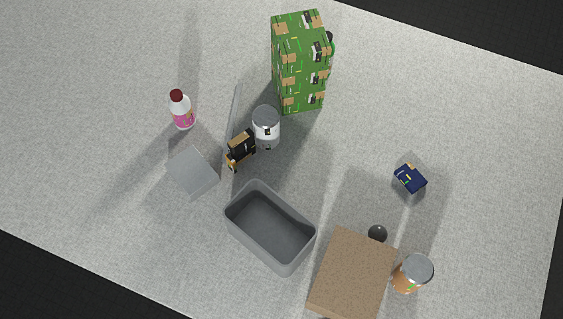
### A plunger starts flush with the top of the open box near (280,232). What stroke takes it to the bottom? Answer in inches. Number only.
4.3

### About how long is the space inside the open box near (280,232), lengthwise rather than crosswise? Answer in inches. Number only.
7.2

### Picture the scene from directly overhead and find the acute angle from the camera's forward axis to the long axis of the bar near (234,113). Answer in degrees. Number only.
7

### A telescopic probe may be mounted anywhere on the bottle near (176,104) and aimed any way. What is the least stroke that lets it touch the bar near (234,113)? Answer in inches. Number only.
3.5

